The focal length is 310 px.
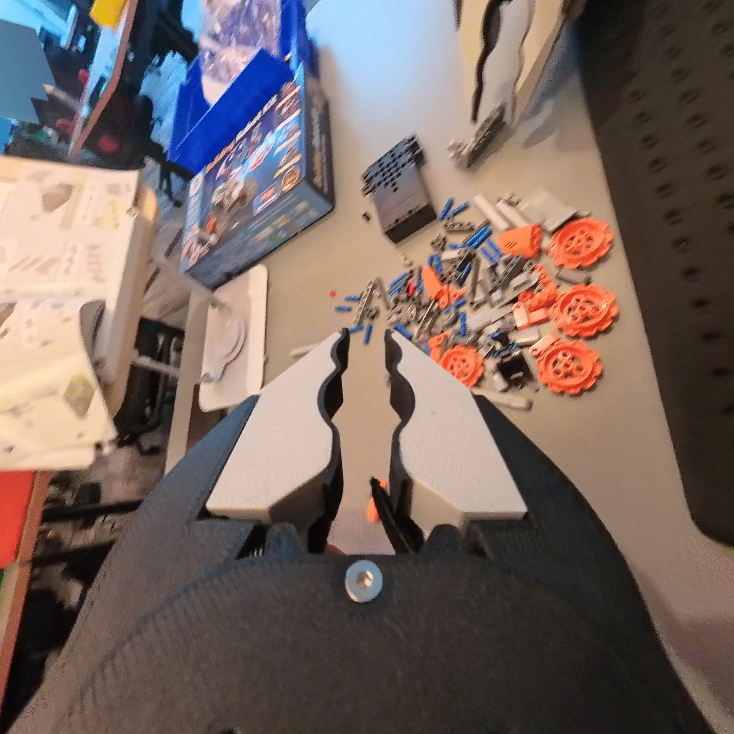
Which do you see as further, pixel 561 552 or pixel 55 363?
pixel 55 363

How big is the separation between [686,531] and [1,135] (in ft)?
20.047

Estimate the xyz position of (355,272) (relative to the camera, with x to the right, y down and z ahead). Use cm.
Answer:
(-1.4, -11.9, 38.4)

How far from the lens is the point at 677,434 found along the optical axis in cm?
19.0

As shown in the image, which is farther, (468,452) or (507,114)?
(507,114)

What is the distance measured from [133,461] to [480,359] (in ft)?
9.293

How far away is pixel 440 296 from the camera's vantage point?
0.987 feet

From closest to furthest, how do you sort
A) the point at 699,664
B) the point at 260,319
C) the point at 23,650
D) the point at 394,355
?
the point at 394,355, the point at 699,664, the point at 260,319, the point at 23,650

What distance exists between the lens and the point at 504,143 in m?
0.304

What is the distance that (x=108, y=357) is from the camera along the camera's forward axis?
0.322 metres

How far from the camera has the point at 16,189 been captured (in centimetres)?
36.3

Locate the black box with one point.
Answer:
(401, 198)

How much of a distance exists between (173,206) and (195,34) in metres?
1.967

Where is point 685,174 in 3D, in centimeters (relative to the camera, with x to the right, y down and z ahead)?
(21.1, -12.7, 20.4)

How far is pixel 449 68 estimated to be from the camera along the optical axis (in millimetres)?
363

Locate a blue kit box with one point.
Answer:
(254, 198)

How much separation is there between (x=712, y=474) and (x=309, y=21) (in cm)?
87.9

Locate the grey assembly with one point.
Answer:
[476, 139]

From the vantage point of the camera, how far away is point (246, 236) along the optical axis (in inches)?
18.36

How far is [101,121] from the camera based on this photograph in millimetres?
1817
